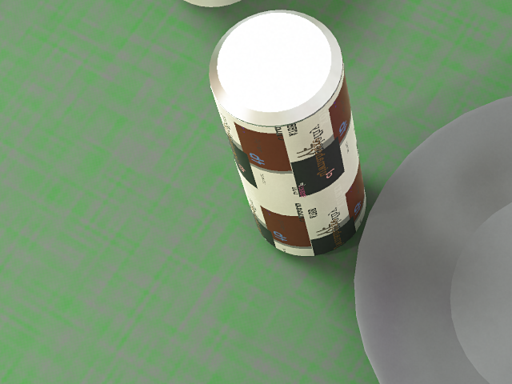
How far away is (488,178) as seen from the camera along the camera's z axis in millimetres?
688

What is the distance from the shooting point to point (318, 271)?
690 mm

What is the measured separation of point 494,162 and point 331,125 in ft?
0.403

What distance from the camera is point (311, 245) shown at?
0.678 m

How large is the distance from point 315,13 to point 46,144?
14.9 centimetres

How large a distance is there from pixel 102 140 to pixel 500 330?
0.216 m

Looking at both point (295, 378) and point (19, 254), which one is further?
point (19, 254)

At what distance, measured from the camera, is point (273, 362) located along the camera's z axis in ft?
2.211

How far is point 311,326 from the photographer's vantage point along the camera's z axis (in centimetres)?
67.9

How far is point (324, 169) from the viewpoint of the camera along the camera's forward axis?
2.033ft

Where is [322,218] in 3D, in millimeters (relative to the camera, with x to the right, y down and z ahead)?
(29, 12, 657)

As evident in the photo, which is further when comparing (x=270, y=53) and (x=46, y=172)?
(x=46, y=172)

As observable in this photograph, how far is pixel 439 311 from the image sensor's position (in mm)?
667

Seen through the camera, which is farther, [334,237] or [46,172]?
[46,172]

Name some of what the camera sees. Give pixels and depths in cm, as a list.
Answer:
- can (290, 130): 58.2 cm

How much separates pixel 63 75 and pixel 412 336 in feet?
0.751

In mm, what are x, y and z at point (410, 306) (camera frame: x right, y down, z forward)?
(69, 50, 664)

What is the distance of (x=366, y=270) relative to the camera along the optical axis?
2.171 feet
